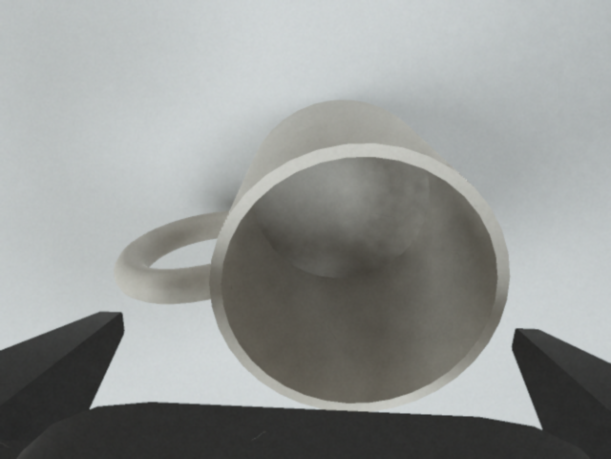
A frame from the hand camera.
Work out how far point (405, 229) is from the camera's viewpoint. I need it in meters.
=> 0.203 m.
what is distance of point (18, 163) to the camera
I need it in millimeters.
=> 199 mm.
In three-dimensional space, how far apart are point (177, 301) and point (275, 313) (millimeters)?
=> 38 mm.
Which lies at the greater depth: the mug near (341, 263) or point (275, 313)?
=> The mug near (341, 263).
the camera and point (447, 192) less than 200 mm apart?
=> Yes.
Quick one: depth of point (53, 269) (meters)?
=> 0.215 m.
